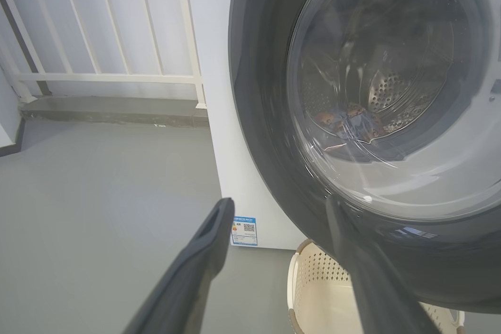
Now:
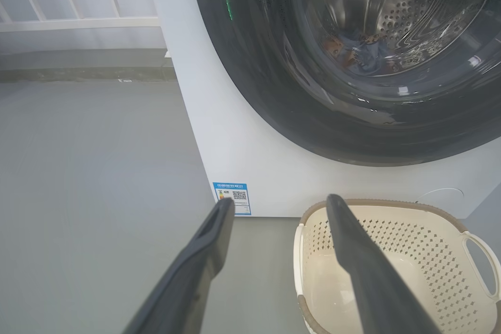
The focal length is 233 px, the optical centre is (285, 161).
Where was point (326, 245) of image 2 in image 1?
[320, 276]
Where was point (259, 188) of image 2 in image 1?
[265, 222]
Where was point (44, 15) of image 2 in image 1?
[100, 70]
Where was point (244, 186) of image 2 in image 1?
[253, 220]
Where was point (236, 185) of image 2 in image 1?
[247, 219]
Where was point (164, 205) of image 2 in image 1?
[184, 234]
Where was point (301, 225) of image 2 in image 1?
[296, 253]
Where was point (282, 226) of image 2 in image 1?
[280, 257]
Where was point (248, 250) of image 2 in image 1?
[253, 277]
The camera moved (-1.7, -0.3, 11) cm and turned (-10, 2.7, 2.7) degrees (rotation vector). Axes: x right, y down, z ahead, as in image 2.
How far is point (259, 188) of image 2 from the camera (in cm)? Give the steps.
Same point in image 1: (265, 222)
Lens distortion: small
Corrected for the turn = (265, 222) rotated by (10, -2.7, -2.7) degrees = (257, 181)
Parallax in y = 181 - 188 = -7 px, too small to triangulate
Estimated depth ≈ 45.9 cm
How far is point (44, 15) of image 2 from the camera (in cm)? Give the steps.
Same point in image 1: (100, 70)
Lens distortion: too large to triangulate
Estimated depth ≈ 80.1 cm
